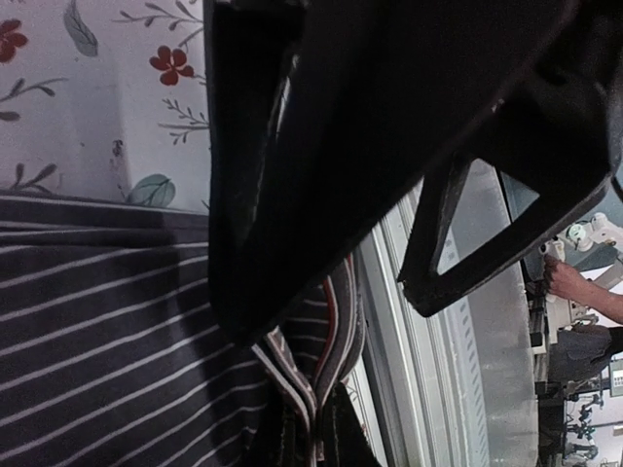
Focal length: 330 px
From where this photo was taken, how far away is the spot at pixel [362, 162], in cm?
4.2 centimeters
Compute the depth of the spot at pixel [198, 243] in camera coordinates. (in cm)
9.9 centimeters
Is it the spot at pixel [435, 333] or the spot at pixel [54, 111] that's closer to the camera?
the spot at pixel [54, 111]
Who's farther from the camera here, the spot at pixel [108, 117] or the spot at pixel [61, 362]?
the spot at pixel [108, 117]
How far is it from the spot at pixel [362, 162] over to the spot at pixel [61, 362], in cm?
8.0 centimeters
